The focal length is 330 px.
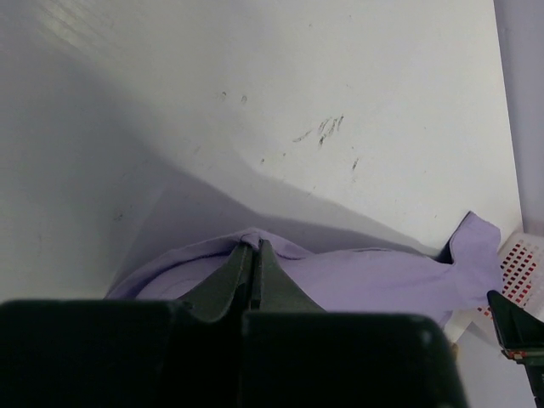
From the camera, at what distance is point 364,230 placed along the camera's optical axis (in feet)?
1.040

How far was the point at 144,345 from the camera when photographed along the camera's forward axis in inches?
1.24

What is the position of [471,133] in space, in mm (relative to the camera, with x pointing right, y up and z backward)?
(217, 78, -356)

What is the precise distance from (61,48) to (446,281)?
528mm

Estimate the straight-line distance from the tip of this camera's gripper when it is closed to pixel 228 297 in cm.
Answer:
6.8

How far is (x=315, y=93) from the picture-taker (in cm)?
20.7

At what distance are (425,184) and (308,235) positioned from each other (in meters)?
0.160

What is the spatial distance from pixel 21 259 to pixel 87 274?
3.1 centimetres

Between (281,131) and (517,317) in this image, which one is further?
(517,317)

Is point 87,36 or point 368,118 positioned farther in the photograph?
point 368,118

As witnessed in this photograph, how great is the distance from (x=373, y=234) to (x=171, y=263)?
0.210 m

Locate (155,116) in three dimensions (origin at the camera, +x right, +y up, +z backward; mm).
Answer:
(-55, 43, -157)

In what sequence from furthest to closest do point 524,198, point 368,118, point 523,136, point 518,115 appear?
point 524,198, point 523,136, point 518,115, point 368,118

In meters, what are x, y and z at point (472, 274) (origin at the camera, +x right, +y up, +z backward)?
(0.319, -0.107, -0.522)

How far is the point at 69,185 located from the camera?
149mm

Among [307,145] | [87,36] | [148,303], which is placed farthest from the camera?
[307,145]

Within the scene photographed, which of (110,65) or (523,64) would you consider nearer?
(110,65)

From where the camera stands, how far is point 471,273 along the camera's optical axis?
520 mm

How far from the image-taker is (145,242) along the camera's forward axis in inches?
7.29

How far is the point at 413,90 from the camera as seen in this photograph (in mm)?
263

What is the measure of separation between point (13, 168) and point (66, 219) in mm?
32

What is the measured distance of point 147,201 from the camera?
0.573 feet

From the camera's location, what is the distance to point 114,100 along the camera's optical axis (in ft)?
0.472

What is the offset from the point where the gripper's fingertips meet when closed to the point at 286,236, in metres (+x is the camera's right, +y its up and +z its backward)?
(0.018, -0.006, -0.105)

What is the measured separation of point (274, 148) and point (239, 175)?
28 millimetres

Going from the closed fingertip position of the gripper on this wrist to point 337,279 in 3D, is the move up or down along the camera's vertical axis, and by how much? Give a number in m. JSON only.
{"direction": "down", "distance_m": 0.052}

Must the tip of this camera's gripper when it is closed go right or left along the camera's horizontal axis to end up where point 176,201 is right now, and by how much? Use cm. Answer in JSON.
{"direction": "left", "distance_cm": 4.6}
